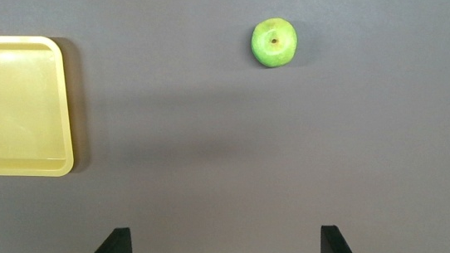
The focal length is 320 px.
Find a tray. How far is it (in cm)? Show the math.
Location: (22, 106)
Opposite edges: (26, 36), (26, 175)
Size in pixels = 175 - 36 = 139 px
Physical size ≈ 26.5 cm
Distance = focal length × physical size / size in pixels = 320 × 26.5 / 139 = 61.0 cm
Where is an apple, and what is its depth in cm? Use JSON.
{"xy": [273, 43], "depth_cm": 51.1}
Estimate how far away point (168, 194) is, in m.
0.643
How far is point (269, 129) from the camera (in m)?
0.605
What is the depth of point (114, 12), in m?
0.573
